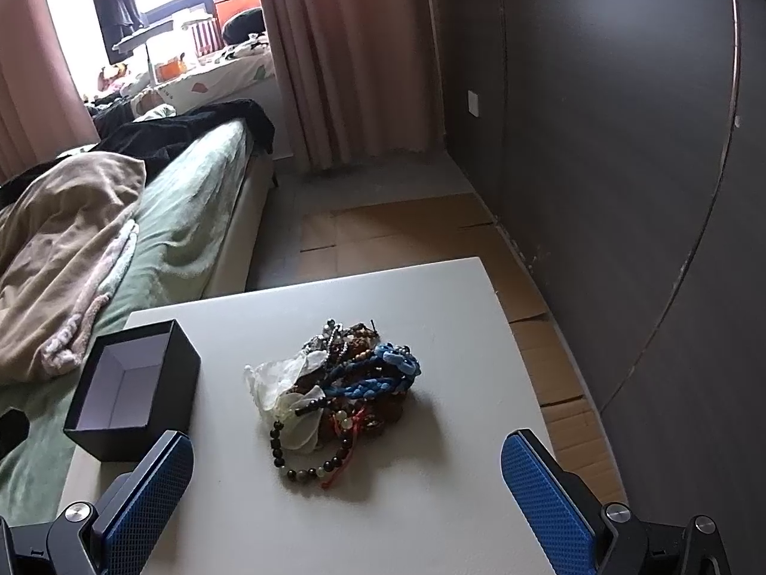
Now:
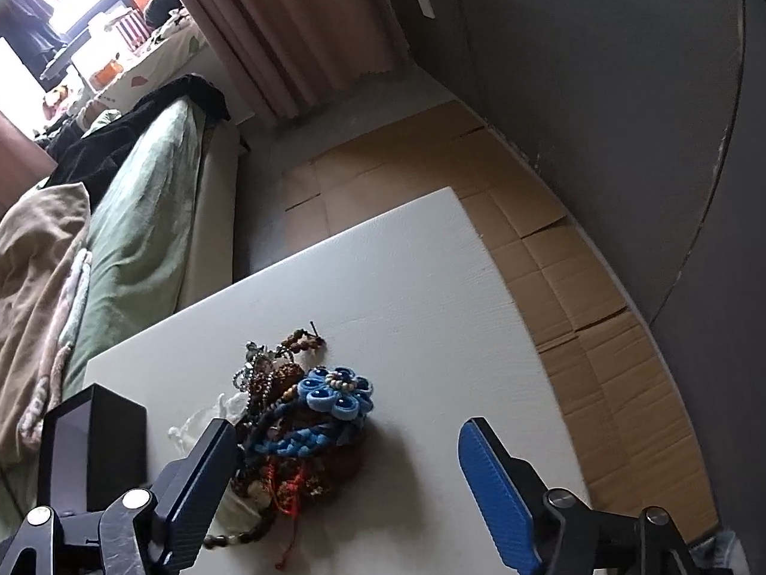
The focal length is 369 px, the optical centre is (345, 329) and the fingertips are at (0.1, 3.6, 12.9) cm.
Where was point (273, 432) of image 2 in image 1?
[341, 381]
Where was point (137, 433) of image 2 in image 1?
[192, 375]
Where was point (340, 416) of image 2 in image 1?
[404, 370]
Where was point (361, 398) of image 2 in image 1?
[416, 364]
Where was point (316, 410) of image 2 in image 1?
[389, 363]
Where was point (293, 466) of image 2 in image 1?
[357, 404]
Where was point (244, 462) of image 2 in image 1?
[320, 396]
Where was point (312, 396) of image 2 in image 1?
[388, 353]
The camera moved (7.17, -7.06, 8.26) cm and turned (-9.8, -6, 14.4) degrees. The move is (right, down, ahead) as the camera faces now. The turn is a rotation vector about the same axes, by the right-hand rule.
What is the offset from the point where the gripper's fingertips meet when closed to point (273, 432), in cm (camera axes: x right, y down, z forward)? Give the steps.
Same point in image 1: (341, 381)
Lens distortion: small
With the camera's turn undone = (341, 381) rotated by (9.8, 6, -14.4) degrees = (384, 313)
Disparity in y = 313 − 432 = -119 px
Pixels from centre = 313 − 329 = -16 px
Depth = (focal length × move down − pixels from centre × move ahead) / disparity = (369 × (-7.06) − (-16) × 8.26) / (-119) = (-2605.14 − (-132.16)) / (-119) = -2472.98 / (-119) = 20.8 cm
Right of the camera ≈ -4.2 cm
Down from the camera ≈ 6.0 cm
Offset = (right, down, depth) − fingertips = (-4.2, 6.0, 20.8) − (0.1, 3.6, 12.9) = (-4.3, 2.4, 7.9) cm
Between the fingers? no
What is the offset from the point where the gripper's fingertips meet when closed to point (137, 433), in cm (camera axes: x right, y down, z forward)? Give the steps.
Same point in image 1: (192, 375)
Lens distortion: too large to triangulate
Depth by eye ≈ 26.3 cm
Right of the camera ≈ -17.3 cm
Down from the camera ≈ 8.6 cm
Offset = (right, down, depth) − fingertips = (-17.3, 8.6, 26.3) − (0.1, 3.6, 12.9) = (-17.4, 5.0, 13.4) cm
Between the fingers? no
